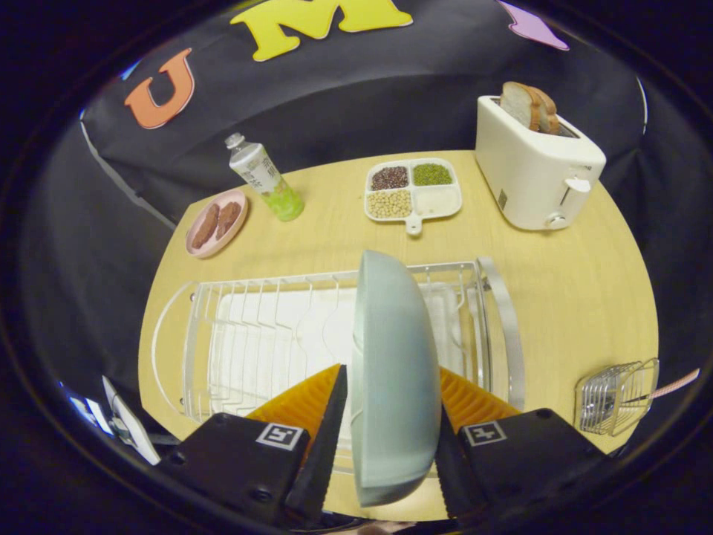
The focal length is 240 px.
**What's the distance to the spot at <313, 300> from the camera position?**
341 mm

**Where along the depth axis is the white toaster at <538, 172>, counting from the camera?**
194 mm

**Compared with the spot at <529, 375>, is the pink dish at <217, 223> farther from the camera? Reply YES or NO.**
YES

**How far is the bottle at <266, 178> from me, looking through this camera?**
348 mm

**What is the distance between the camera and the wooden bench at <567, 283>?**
245 mm

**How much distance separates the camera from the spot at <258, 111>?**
415 mm

